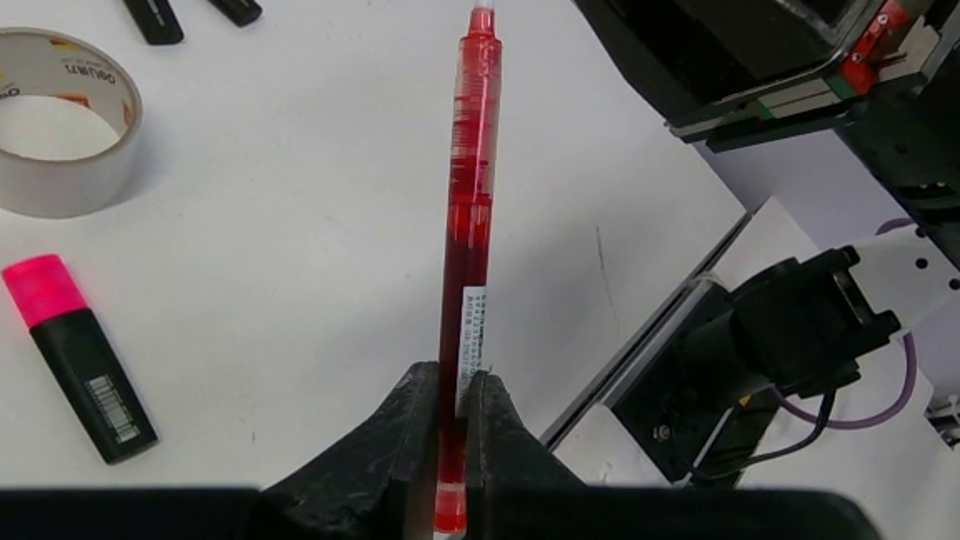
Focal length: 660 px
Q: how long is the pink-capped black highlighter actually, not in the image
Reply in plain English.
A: In the real world, the longest dimension of the pink-capped black highlighter is about 0.105 m.
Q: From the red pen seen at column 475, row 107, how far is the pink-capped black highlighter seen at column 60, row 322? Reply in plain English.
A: The straight-line distance between the red pen seen at column 475, row 107 and the pink-capped black highlighter seen at column 60, row 322 is 0.258 m.
